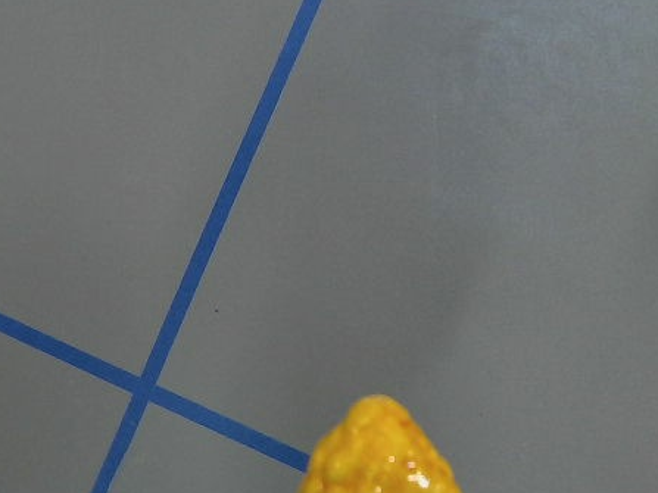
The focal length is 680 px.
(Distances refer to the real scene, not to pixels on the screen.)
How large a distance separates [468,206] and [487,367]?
0.287ft

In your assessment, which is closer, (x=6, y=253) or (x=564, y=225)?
(x=564, y=225)

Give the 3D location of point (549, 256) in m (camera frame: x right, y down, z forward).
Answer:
(0.119, 0.006, 0.368)

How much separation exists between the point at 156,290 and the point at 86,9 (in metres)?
0.172

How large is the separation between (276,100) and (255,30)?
0.043 metres

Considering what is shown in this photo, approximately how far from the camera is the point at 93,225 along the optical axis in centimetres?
39.2

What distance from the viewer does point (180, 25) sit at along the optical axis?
39.2 cm

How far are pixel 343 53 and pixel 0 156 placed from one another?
0.211 metres

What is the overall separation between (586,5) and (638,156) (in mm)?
88

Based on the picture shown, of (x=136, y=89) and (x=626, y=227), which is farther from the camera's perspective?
(x=136, y=89)

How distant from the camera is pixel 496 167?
0.373 m

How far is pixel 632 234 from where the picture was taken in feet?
1.198

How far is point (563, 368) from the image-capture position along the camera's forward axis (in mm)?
365

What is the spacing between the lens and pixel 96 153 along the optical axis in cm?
39.3

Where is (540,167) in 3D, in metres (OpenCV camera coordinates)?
(0.115, -0.043, 0.371)

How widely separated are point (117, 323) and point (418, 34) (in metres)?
0.237

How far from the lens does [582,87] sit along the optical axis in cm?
37.1

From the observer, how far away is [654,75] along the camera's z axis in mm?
368

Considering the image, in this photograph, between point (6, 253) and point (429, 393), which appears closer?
point (429, 393)

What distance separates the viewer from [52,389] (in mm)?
389

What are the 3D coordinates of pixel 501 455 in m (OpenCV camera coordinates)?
(0.092, 0.112, 0.366)
